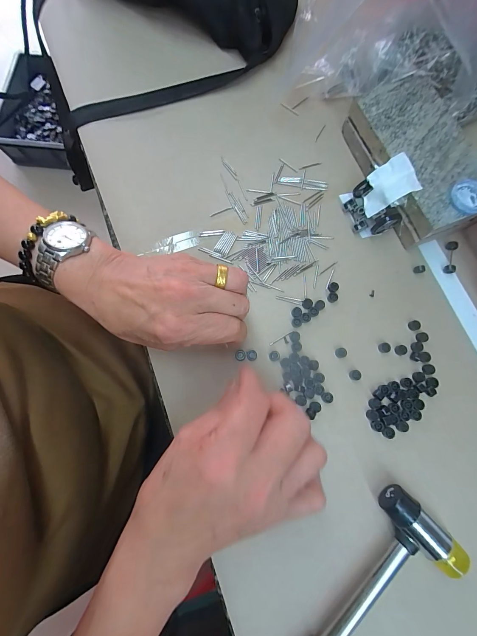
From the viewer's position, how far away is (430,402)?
0.242 meters

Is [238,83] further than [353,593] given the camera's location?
Yes

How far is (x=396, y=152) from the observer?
258 millimetres

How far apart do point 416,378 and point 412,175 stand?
7.00 inches

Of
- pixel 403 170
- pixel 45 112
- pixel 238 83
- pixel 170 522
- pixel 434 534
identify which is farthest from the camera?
pixel 45 112

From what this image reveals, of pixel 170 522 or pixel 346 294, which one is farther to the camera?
pixel 346 294

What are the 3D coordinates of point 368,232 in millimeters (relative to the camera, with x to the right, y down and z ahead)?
(127, -84, 278)

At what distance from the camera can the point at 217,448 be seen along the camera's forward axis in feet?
0.505

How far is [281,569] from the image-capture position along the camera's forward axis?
223mm

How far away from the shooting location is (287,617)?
0.214 metres

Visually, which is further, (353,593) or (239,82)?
(239,82)

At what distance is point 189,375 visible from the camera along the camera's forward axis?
0.254 metres

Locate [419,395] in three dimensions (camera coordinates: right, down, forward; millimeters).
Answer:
(155, 66, 243)

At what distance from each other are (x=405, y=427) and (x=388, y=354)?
0.202 feet

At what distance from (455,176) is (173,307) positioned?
0.271 m

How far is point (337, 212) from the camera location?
0.938 ft

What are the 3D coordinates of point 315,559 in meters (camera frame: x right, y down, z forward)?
(0.060, 0.186, 0.219)

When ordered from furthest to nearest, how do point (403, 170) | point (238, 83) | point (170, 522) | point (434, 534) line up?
1. point (238, 83)
2. point (403, 170)
3. point (434, 534)
4. point (170, 522)

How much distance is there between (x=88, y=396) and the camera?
0.264 metres

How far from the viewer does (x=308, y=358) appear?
0.822 feet

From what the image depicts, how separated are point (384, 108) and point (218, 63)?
0.192 metres

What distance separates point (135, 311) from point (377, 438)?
8.67 inches

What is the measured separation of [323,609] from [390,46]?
486 mm
